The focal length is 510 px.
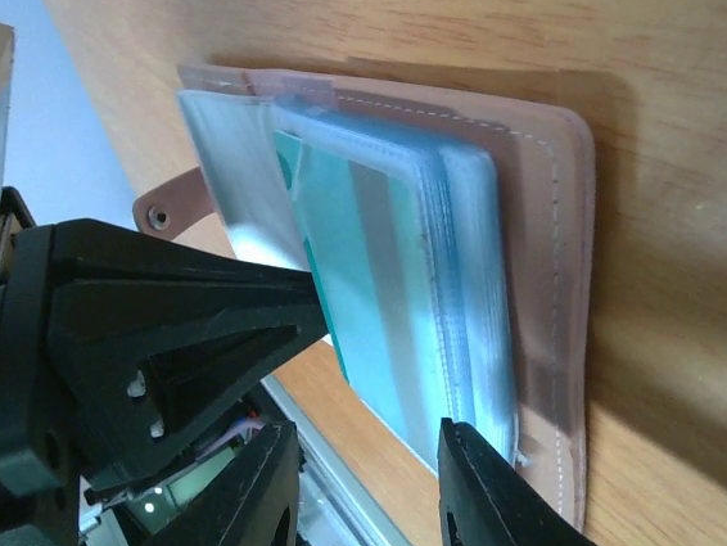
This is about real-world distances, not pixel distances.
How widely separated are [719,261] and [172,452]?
143 mm

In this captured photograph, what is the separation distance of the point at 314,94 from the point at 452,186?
0.05m

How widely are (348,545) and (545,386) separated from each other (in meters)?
0.36

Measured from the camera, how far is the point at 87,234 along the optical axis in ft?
0.44

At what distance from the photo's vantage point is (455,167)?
0.244 ft

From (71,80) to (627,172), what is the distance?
62.9 cm

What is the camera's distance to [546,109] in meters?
0.07

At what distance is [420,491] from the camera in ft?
0.67

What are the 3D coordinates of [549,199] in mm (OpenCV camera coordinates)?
(26, -10, 71)

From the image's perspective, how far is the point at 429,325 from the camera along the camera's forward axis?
9.5 cm

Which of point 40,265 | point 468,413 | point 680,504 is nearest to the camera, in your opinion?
point 680,504

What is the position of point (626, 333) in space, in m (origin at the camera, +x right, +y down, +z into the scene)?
(0.040, 0.009, 0.076)

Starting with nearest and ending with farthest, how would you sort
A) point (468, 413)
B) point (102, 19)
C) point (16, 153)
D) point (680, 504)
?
point (680, 504), point (468, 413), point (102, 19), point (16, 153)

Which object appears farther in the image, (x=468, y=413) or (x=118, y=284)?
(x=118, y=284)

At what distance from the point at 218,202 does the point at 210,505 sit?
141 mm

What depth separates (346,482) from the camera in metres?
0.33

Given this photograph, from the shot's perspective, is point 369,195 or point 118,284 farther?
point 118,284

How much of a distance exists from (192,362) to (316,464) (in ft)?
0.81

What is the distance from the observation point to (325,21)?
101mm

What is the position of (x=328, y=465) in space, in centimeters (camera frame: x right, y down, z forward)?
(-2.4, 13.1, 34.4)

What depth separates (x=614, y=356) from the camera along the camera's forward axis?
8.0cm

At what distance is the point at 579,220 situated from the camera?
0.07 m

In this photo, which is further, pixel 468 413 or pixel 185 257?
pixel 185 257
